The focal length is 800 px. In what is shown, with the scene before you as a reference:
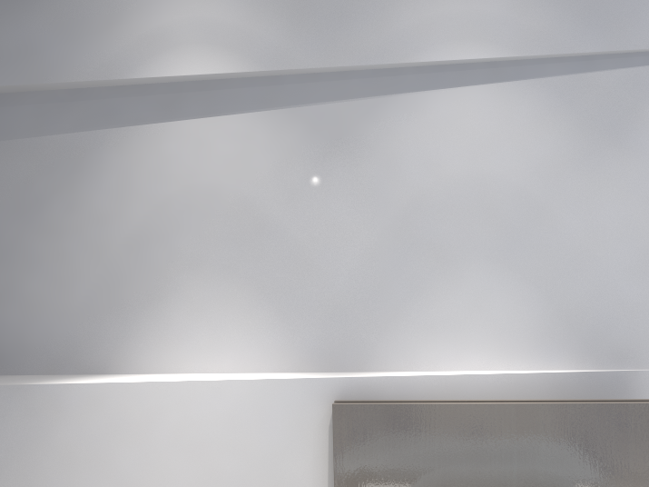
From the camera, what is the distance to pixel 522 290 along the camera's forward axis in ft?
9.36

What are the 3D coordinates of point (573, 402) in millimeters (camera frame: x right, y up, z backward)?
(794, -508, -2612)

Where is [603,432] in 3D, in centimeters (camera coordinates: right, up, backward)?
(88, -59, -259)

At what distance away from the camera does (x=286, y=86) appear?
2.98m

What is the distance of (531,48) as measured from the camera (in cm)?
283

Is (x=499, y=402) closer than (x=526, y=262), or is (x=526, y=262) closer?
(x=499, y=402)

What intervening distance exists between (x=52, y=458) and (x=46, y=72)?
1.41 metres

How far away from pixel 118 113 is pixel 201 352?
0.97 metres

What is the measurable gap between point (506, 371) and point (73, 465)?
1.53m

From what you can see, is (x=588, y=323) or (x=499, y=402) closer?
(x=499, y=402)

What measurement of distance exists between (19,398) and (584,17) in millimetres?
2375

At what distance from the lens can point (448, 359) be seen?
9.44 ft

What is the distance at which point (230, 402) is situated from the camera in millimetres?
2783

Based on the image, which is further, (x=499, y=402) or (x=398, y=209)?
(x=398, y=209)

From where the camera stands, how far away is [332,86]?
2.96 meters

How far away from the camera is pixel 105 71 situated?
9.74ft

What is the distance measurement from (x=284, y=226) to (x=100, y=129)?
815mm

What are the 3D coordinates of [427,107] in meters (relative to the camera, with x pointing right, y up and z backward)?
(0.37, 0.49, -2.92)

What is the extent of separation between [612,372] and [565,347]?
0.17 meters

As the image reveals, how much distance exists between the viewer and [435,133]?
2.91 meters

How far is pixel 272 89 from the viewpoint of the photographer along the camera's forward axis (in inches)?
118
